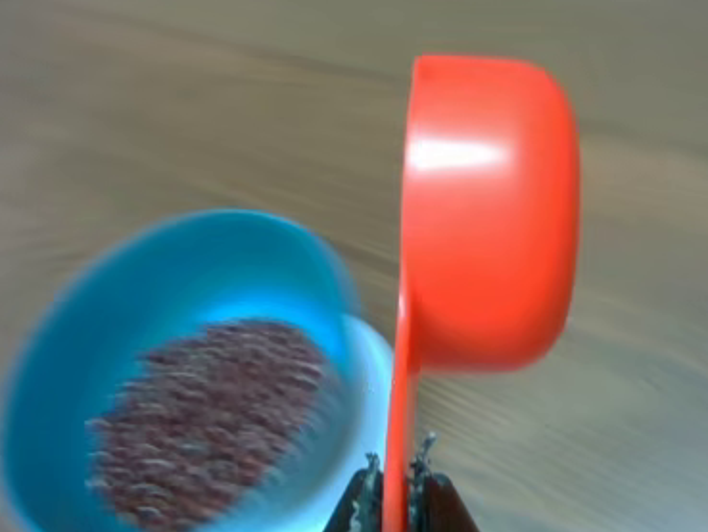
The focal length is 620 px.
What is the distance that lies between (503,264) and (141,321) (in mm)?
298

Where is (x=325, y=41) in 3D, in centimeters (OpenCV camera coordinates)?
(-2.4, -19.8, 55.7)

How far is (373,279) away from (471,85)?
12.52 inches

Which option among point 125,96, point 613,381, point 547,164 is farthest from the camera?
point 125,96

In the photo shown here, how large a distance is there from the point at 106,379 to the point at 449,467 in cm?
18.9

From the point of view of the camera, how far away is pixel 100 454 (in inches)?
12.76

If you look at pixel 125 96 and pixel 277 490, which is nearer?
pixel 277 490

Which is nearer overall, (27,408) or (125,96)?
(27,408)

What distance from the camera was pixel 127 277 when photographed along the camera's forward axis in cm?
34.2

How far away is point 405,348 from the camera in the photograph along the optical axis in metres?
0.091

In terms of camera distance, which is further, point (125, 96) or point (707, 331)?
point (125, 96)

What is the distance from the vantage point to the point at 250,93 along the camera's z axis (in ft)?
1.933

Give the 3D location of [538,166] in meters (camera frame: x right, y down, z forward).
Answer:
(0.028, -0.015, 0.091)

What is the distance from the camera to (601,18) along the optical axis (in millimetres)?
366

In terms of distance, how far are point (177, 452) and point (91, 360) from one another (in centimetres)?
7.2

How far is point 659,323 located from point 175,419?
0.264m

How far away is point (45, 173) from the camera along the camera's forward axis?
60.2cm

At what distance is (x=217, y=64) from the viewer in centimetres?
64.0

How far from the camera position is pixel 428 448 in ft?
1.073

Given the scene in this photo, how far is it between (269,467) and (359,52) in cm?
36.8

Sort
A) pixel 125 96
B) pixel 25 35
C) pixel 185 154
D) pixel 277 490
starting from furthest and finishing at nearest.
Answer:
pixel 25 35 > pixel 125 96 > pixel 185 154 > pixel 277 490

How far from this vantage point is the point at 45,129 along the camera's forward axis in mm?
652

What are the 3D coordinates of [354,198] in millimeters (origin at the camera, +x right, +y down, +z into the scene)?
(1, -50, 466)
